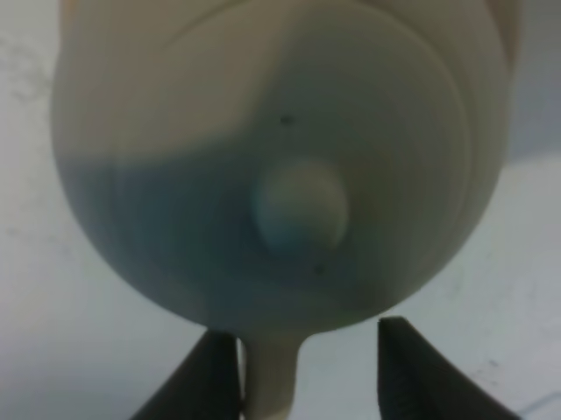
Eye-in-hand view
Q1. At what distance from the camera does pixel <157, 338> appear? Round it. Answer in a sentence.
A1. Relative to the camera, pixel <157, 338> sits at a depth of 0.19 meters.

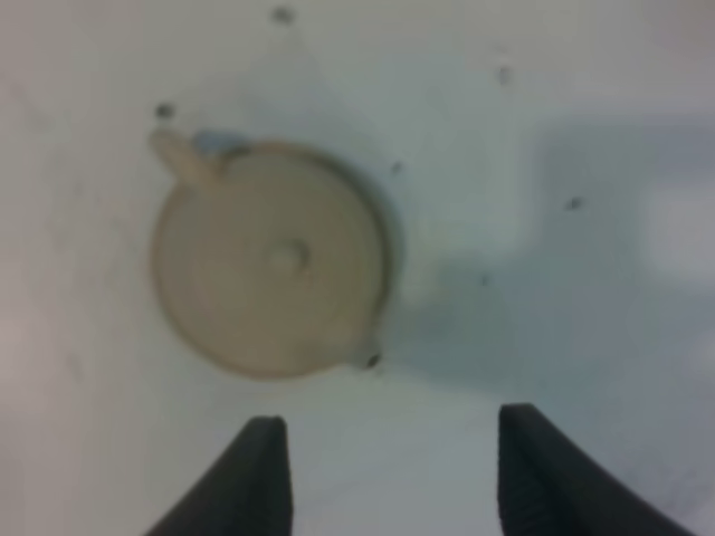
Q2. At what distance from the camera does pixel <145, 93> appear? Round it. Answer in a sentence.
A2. Relative to the camera, pixel <145, 93> sits at a depth of 0.30 meters.

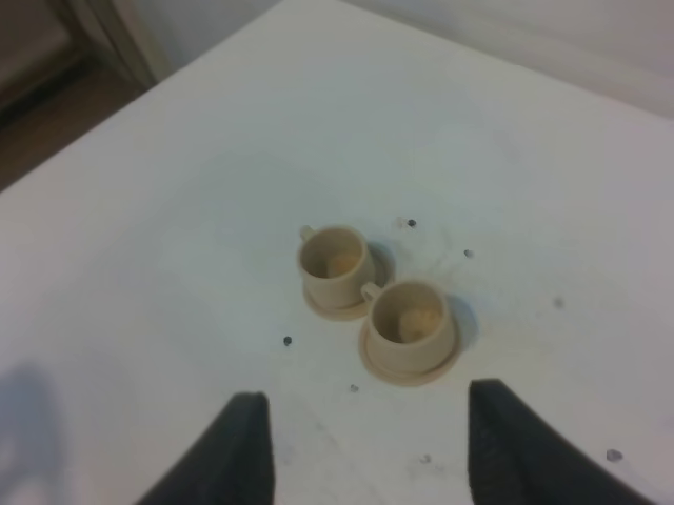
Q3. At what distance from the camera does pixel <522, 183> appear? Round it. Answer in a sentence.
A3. Relative to the camera, pixel <522, 183> sits at a depth of 0.51 meters.

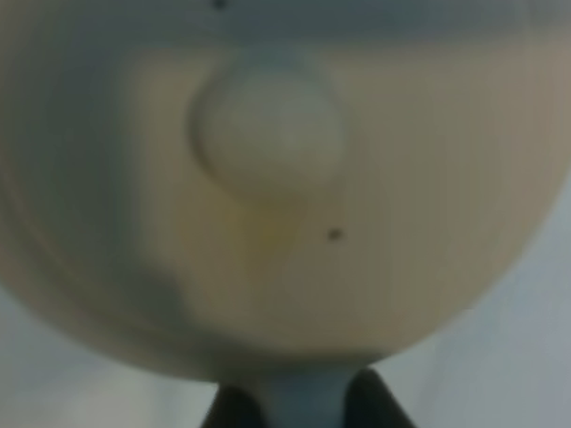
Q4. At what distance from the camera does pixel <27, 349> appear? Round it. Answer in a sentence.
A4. Relative to the camera, pixel <27, 349> sits at a depth of 0.22 meters.

